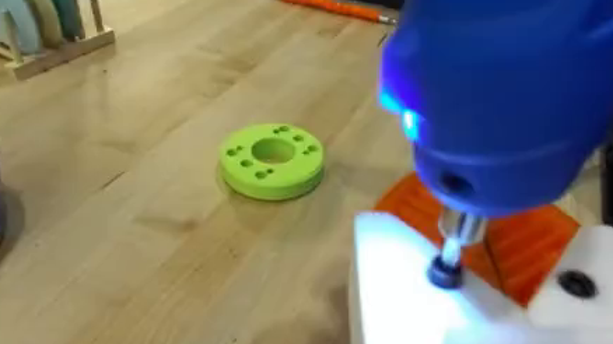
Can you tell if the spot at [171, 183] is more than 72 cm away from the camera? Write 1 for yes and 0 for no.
0
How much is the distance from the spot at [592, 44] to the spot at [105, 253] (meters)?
0.344 m
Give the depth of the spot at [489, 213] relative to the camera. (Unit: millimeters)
124 mm
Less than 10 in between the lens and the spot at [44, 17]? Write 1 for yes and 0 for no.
0
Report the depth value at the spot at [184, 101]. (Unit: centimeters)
52.5 cm
